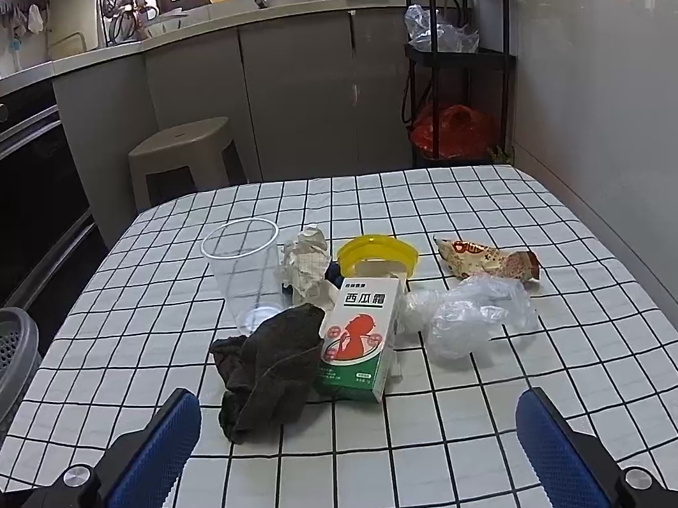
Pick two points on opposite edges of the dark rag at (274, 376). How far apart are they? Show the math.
Physical span ≈ 7.1 cm
Edges: (256, 329), (292, 421)
Apparent span = √((292 - 256)² + (421 - 329)²) = 99 px
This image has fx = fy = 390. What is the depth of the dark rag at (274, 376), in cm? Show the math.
Distance from the camera = focal length × physical span / apparent span = 390 × 7.1 / 99 = 28.0 cm
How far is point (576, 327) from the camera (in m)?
0.328
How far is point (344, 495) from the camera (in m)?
0.232
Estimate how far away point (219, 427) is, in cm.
28.1
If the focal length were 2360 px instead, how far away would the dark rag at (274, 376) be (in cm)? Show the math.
Distance from the camera = focal length × physical span / apparent span = 2360 × 7.1 / 99 = 169.3 cm
